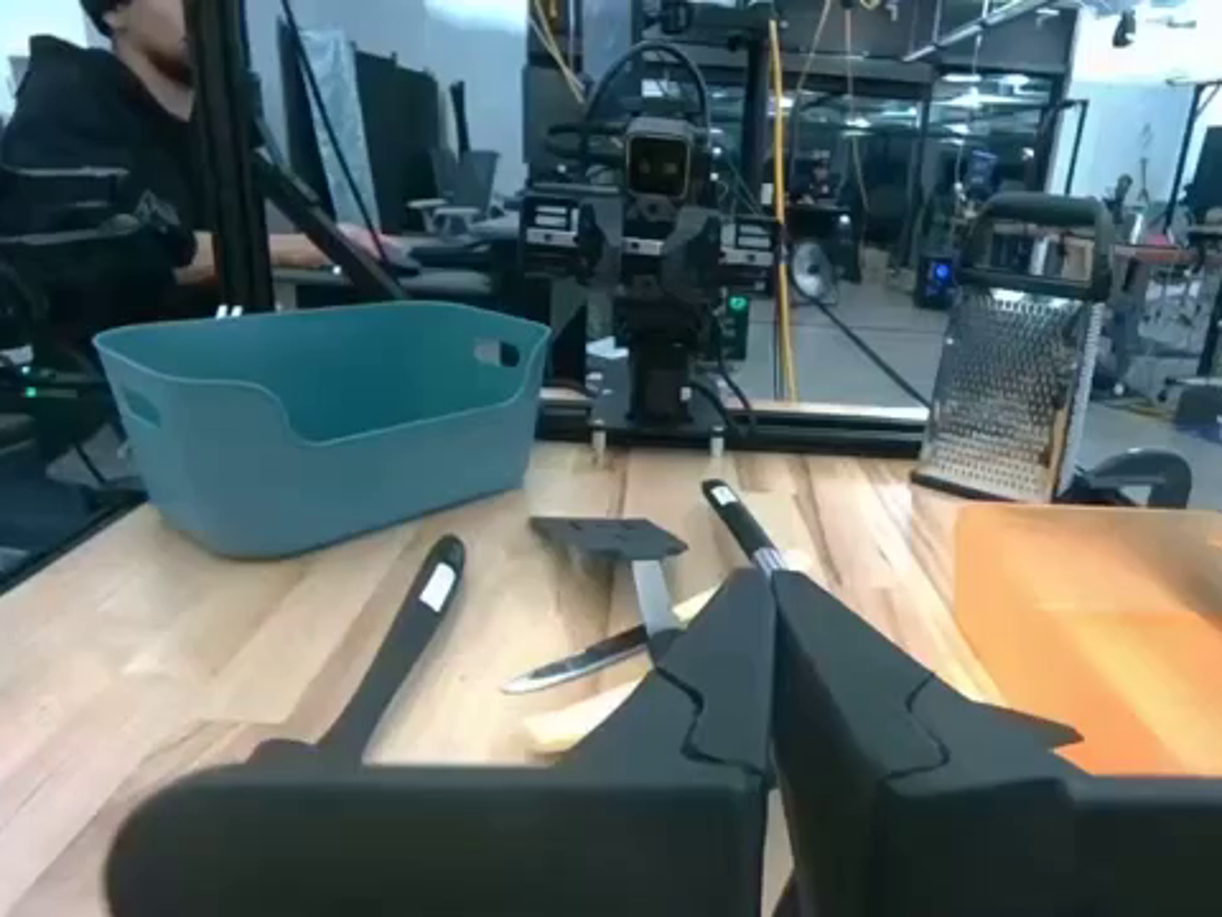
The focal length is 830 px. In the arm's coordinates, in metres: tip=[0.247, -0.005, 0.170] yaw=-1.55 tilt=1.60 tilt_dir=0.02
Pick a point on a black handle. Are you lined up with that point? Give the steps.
Black handle: at (421, 612)
Spot straight below the gripper: below the image
Offset right in the image: about -0.144 m
Offset up in the image: about 0.280 m
Image right, in the arm's axes = (cos(yaw), sin(yaw)) = (cos(-1.55), sin(-1.55)) = (0.021, -1.000)
Image up, in the arm's axes = (-sin(yaw), cos(yaw)) = (1.000, 0.021)
Move = offset right * image right + offset up * image up = -0.144 * (0.021, -1.000) + 0.280 * (1.000, 0.021) = (0.277, 0.150) m
Goal = tip + move = (0.247, -0.005) + (0.277, 0.150) = (0.524, 0.145) m
Distance to move = sqrt(0.277^2 + 0.150^2) = 0.315 m
Lined up (within 0.02 m)? 0.315 >= 0.02, so no
